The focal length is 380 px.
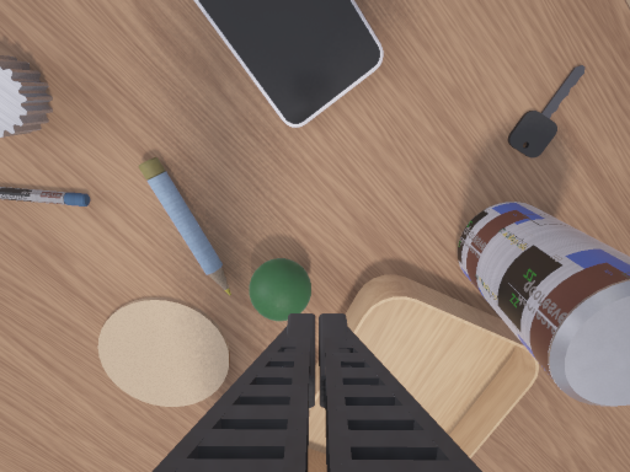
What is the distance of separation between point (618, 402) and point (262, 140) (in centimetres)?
23.1

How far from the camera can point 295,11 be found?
8.50 inches

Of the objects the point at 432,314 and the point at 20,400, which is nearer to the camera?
the point at 432,314

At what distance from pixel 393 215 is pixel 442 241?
0.136 feet

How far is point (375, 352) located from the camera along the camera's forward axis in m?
0.304

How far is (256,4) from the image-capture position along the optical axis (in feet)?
0.704

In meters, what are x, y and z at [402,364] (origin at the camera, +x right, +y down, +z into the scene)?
(0.071, 0.104, 0.309)

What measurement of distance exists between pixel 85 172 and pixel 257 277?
13.5 centimetres

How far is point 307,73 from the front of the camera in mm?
227

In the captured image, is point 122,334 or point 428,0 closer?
point 428,0

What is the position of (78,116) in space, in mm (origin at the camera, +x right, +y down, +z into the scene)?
(-150, -76, 243)

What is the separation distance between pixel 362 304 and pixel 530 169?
145 millimetres

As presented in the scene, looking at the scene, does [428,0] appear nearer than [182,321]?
Yes

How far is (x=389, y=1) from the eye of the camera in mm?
222

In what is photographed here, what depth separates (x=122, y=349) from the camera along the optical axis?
30.1cm

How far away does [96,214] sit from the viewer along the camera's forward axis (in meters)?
0.266

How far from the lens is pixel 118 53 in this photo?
0.756 feet

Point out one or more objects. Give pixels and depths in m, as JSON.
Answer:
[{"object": "can", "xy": [555, 296], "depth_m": 0.170}, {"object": "ball", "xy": [279, 289], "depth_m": 0.242}, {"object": "key", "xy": [540, 123], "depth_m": 0.243}, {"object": "tray", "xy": [436, 360], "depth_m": 0.308}, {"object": "marker", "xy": [183, 220], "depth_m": 0.254}, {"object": "coaster", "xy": [164, 352], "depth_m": 0.302}]
